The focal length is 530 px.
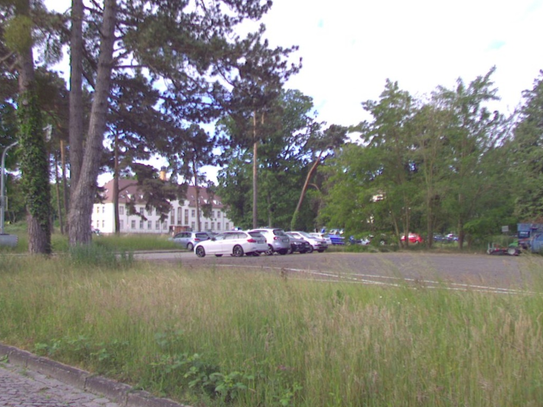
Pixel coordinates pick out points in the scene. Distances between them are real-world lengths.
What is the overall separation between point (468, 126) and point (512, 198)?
477cm

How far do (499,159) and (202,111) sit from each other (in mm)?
18320

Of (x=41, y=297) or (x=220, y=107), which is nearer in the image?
(x=41, y=297)

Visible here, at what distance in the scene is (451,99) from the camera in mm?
31689

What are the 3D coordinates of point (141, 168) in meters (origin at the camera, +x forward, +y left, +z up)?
(45.18, 11.24, 2.91)

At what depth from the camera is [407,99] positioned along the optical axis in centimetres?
3316

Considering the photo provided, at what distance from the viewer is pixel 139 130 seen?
21956mm

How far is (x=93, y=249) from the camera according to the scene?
45.9 feet

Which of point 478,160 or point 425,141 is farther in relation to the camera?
point 425,141

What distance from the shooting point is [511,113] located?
30.4 metres

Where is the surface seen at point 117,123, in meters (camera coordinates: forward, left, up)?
(22.25, 6.57, 3.32)

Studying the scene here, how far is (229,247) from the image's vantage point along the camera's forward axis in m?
29.0

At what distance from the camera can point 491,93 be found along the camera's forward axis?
31.4m

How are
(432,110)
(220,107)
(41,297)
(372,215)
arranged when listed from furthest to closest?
(372,215)
(432,110)
(220,107)
(41,297)

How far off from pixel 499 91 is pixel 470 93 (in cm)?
152

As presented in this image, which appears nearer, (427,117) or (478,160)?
(478,160)

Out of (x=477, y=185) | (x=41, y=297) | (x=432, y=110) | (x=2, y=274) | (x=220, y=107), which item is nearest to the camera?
(x=41, y=297)

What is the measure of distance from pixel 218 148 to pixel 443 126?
15474 mm

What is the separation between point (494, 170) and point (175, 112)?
17.0m

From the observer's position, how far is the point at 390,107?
111 feet

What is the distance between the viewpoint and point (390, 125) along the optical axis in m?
32.5

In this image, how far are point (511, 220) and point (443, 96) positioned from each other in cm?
796

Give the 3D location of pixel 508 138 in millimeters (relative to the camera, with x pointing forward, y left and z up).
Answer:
(31928, -13689, 3649)
